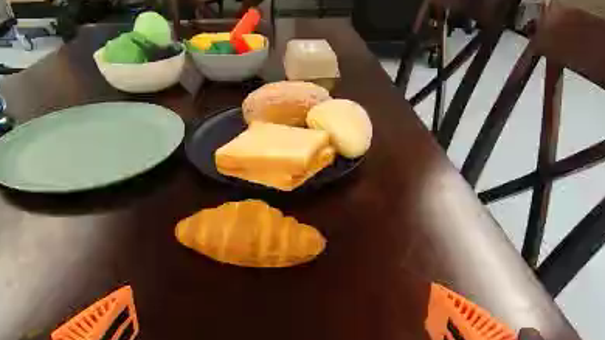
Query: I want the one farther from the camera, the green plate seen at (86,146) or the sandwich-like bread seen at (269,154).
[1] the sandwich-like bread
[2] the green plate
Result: 2
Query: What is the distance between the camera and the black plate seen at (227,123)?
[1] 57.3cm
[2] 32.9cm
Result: 1
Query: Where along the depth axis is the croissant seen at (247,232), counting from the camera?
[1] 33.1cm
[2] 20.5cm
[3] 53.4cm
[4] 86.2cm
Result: 1
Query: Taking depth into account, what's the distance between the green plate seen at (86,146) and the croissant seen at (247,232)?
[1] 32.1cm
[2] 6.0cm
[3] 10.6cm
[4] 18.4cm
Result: 1
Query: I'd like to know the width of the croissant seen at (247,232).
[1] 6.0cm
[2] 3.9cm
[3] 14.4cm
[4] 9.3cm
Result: 1
